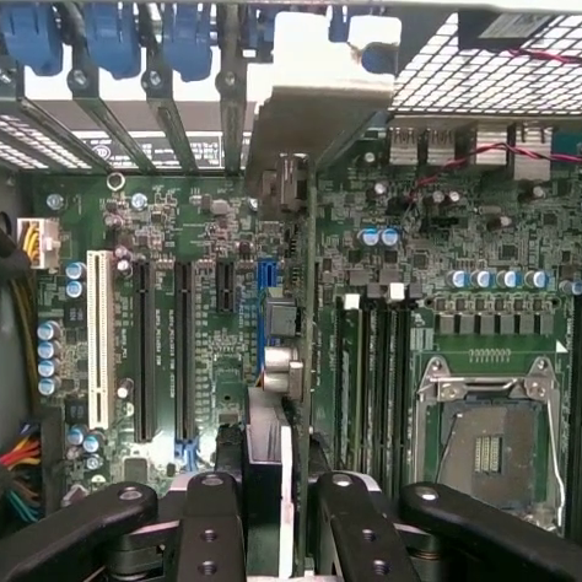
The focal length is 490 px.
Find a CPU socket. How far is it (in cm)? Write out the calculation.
Location: (485, 441)
Edges: (413, 442), (558, 442)
Size in pixels = 558 - 413 = 145 px
Actual size ≈ 7.4 cm
Depth = focal length × actual size / size in pixels = 490 × 7.4 / 145 = 25.0 cm
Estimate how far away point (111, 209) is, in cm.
23.9
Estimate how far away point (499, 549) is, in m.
0.08
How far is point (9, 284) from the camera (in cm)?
22.6
